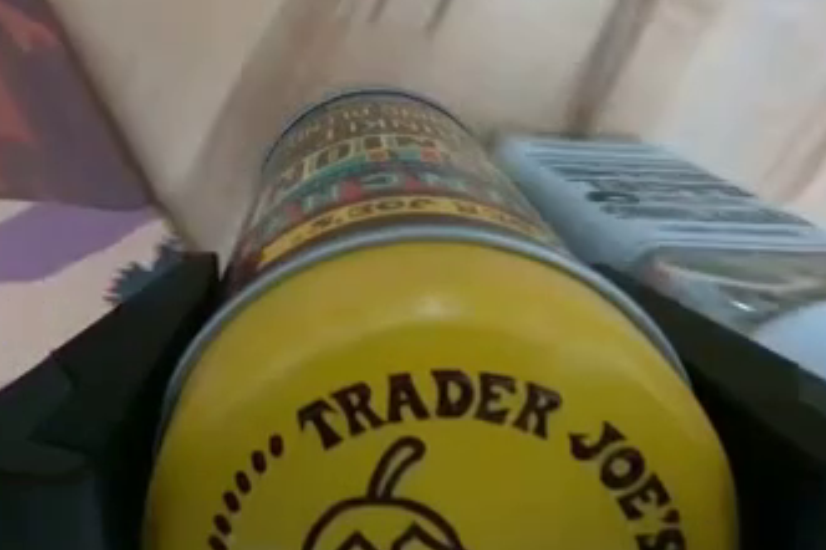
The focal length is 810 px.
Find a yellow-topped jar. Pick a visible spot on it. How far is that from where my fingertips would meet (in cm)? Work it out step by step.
Where the fingertips would meet: at (402, 296), depth ~ 10.9 cm
Yellow-topped jar: at (434, 426), depth ~ 6.1 cm
Forward = object depth - fingertip depth = 6.1 - 10.9 = -4.8 cm
Right of the fingertips ~ -0.2 cm
Down from the fingertips ~ 0.2 cm
Straight-line distance = sqrt(forward**2 + right**2 + down**2) = sqrt((-4.8)**2 + (-0.2)**2 + 0.2**2) = 4.8 cm
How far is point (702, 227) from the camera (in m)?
0.127
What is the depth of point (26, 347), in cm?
18.4
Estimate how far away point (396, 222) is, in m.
0.074
